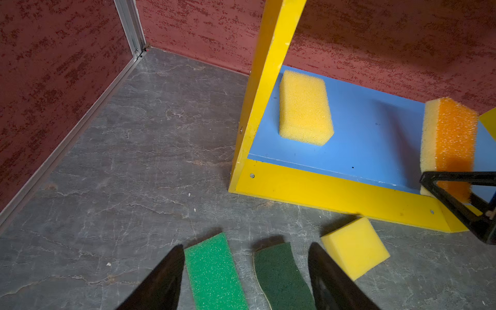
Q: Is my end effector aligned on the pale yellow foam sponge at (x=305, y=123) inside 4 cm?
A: No.
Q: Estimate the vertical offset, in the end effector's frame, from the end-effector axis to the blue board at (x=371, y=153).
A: 3.2 cm down.
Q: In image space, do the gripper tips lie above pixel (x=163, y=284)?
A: Yes.
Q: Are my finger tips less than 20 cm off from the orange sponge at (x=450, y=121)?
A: No.
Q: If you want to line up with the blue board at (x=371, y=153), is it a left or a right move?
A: Right.
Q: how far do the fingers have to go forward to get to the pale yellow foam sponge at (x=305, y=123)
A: Approximately 16.6 cm.
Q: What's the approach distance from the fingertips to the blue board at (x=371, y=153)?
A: Approximately 17.6 cm.
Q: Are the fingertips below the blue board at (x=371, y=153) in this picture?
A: Yes.
